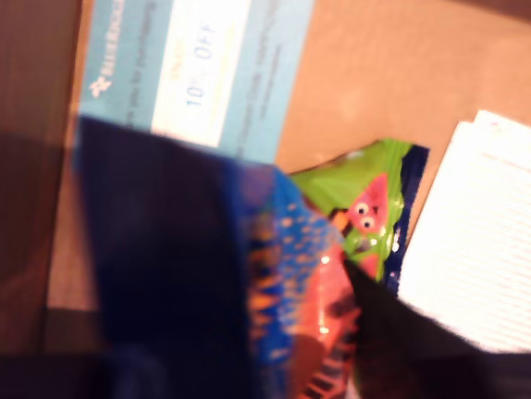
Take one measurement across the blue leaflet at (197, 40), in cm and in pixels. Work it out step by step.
Physical span ≈ 6.2 cm
Endpoints: (92, 22), (299, 59)
Span in pixels = √((299 − 92)² + (59 − 22)²) = 210 px
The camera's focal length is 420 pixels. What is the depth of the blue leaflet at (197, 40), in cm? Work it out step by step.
Distance from the camera = focal length × physical span / span in pixels = 420 × 6.2 / 210 = 12.4 cm
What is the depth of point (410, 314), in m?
0.094
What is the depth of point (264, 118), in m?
0.135
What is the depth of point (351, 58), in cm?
13.3
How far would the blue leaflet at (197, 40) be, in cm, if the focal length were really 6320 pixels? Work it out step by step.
Distance from the camera = focal length × physical span / span in pixels = 6320 × 6.2 / 210 = 186.6 cm
